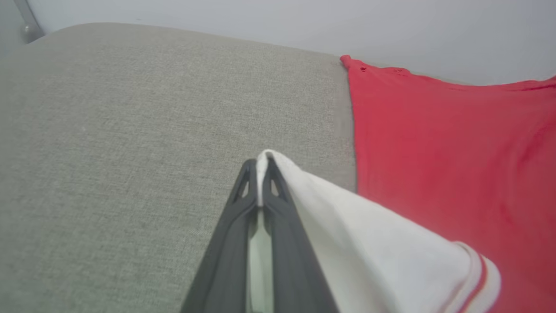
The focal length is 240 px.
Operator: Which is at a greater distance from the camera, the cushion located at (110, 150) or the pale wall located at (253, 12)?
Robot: pale wall
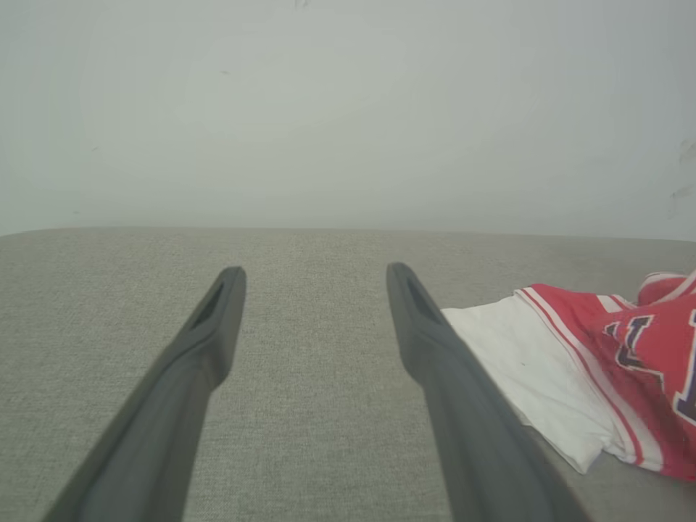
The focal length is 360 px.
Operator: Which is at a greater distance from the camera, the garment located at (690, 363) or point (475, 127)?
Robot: point (475, 127)
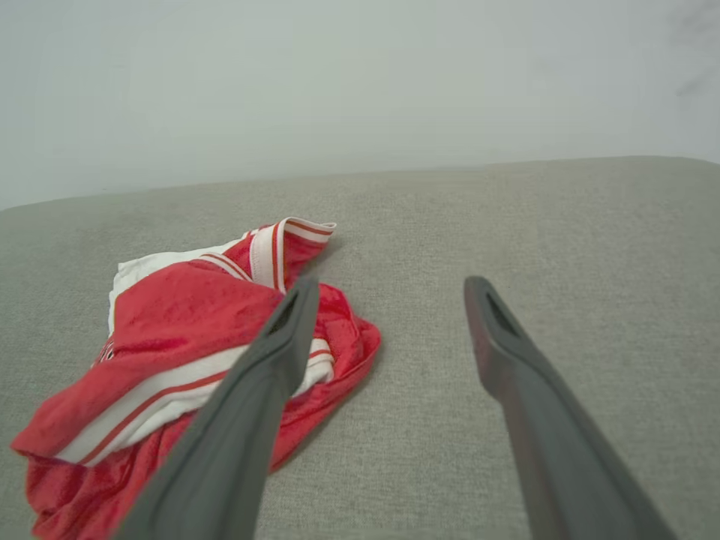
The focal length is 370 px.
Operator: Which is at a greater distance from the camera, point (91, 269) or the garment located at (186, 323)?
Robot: point (91, 269)
